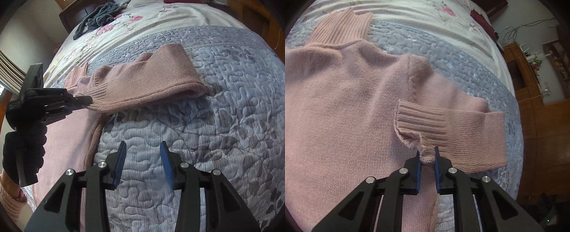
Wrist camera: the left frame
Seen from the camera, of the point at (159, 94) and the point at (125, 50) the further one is the point at (125, 50).
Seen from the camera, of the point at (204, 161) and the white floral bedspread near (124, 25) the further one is the white floral bedspread near (124, 25).
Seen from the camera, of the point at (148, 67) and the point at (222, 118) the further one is the point at (148, 67).
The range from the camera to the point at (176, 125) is 153mm.
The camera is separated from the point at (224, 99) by 138mm.
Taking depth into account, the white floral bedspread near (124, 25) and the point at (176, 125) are 642mm apart.
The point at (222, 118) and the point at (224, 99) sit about 33mm from each other.
